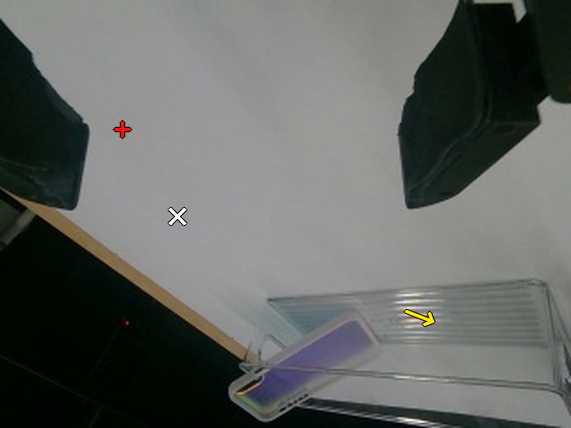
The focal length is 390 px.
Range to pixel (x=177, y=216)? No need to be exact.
34 centimeters.
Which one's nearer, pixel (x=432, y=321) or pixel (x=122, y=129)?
Pixel (x=122, y=129).
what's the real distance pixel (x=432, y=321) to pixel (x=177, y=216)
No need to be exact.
24 centimeters.
